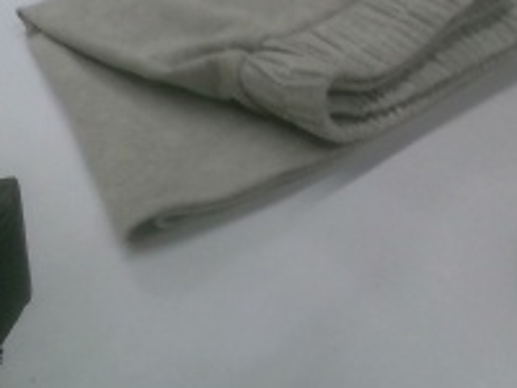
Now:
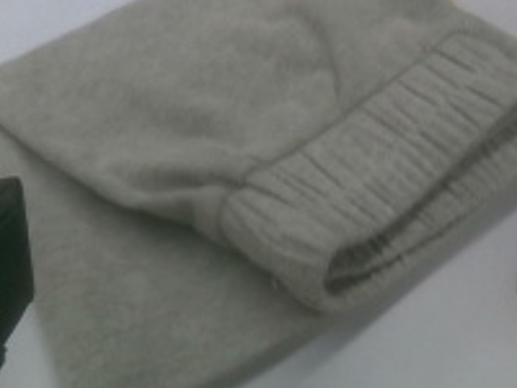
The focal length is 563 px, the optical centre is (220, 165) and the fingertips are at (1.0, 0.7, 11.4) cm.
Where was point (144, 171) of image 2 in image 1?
[176, 52]
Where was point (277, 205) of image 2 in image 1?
[287, 56]
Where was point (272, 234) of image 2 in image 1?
[283, 72]
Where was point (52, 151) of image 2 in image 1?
[99, 48]
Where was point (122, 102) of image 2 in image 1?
[157, 16]
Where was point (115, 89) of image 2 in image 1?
[150, 8]
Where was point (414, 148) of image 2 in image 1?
[404, 24]
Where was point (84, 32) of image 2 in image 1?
out of view
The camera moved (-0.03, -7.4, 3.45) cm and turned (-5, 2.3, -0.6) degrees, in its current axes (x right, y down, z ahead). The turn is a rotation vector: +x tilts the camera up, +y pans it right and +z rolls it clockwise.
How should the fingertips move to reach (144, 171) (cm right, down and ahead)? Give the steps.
In image 1: (176, 52)
Lens distortion: small
Corrected for the turn = (176, 52) rotated by (5, -2.3, 0.6) degrees = (153, -1)
Parallax in y = -1 − 171 = -172 px
Pixels from centre = -1 − 165 = -166 px
Depth = (focal length × move down − pixels from centre × move ahead) / parallax = (563 × (-7.4) − (-166) × 3.45) / (-172) = (-4166.2 − (-572.7)) / (-172) = -3593.5 / (-172) = 20.9 cm
Right of the camera = (x − centre x) × depth / focal length = (144 − 220) × 20.9 / 563 = -2.8 cm
Down from the camera = (y − centre y) × depth / focal length = (171 − 165) × 20.9 / 563 = 0.2 cm
Offset = (right, down, depth) − fingertips = (-2.8, 0.2, 20.9) − (1.0, 0.7, 11.4) = (-3.8, -0.5, 9.5) cm
If I closed now, would that point be between the fingertips? no
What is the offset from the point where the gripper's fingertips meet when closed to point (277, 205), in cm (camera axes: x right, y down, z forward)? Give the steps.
In image 1: (287, 56)
Lens distortion: small
Corrected for the turn = (287, 56) rotated by (5, -2.3, 0.6) degrees = (267, 5)
Parallax in y = 5 − 205 = -200 px
Pixels from centre = 5 − 165 = -160 px
Depth = (focal length × move down − pixels from centre × move ahead) / parallax = (563 × (-7.4) − (-160) × 3.45) / (-200) = (-4166.2 − (-552)) / (-200) = -3614.2 / (-200) = 18.1 cm
Right of the camera = (x − centre x) × depth / focal length = (277 − 220) × 18.1 / 563 = 1.8 cm
Down from the camera = (y − centre y) × depth / focal length = (205 − 165) × 18.1 / 563 = 1.3 cm
Offset = (right, down, depth) − fingertips = (1.8, 1.3, 18.1) − (1.0, 0.7, 11.4) = (0.8, 0.6, 6.7) cm
If I closed now, would that point be between the fingertips? no
